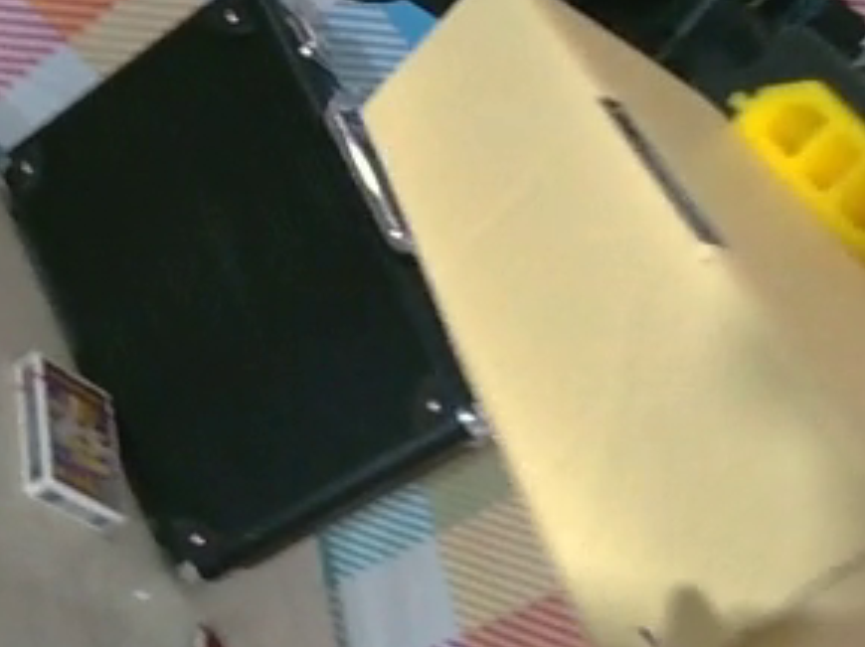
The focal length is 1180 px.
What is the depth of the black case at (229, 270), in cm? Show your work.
True size ≈ 28.7 cm
Endpoints: (133, 64), (341, 510)
Apparent size = √((341 - 133)² + (510 - 64)²) = 492 px
Distance from the camera = focal length × true size / apparent size = 1180 × 28.7 / 492 = 68.8 cm
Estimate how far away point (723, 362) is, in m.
0.150
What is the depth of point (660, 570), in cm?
14.6
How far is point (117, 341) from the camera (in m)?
0.686
